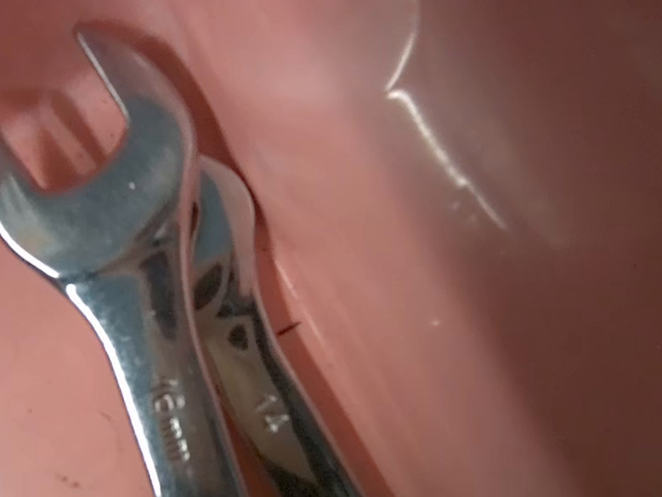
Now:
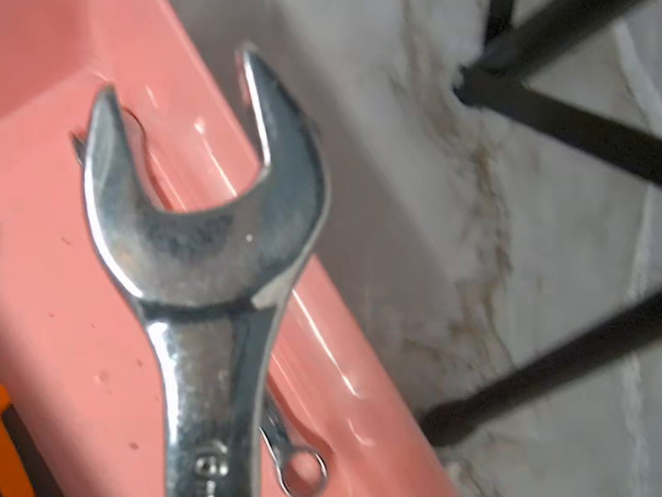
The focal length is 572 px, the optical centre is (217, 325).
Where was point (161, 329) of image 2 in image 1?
moved
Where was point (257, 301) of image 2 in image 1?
moved
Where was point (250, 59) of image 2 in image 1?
moved
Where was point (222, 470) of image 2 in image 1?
moved
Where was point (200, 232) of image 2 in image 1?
moved
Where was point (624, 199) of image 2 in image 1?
out of view
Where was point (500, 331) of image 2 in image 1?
out of view
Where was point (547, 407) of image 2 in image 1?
out of view
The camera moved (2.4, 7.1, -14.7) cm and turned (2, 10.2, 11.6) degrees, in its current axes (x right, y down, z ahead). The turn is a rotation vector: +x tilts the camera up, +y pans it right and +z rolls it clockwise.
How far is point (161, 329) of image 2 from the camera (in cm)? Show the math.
Same point in image 1: it moved, so can't triangulate
Depth by eye ≈ 8.4 cm
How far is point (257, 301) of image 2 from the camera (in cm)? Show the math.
Same point in image 1: it moved, so can't triangulate
Depth by eye ≈ 8.4 cm
